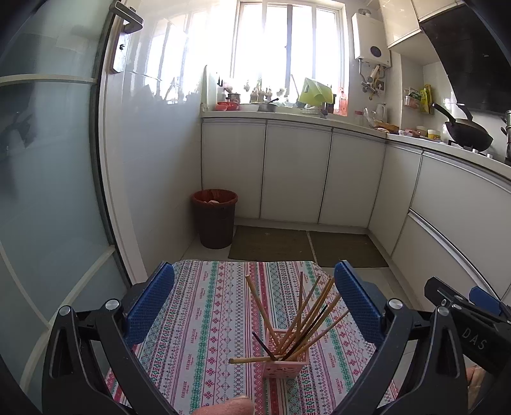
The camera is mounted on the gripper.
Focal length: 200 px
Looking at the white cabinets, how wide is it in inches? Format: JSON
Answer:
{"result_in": 14.8}
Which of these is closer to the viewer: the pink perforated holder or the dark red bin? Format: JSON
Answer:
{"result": "pink perforated holder"}
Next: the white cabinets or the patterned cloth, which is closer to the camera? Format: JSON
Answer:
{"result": "patterned cloth"}
